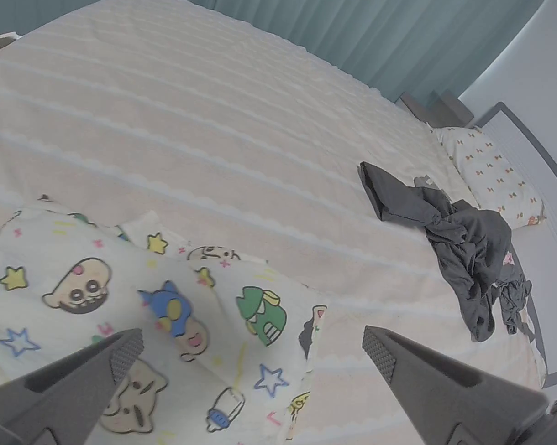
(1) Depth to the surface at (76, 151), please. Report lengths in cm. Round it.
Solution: 22 cm
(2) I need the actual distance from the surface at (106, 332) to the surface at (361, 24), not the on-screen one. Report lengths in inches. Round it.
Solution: 61 in
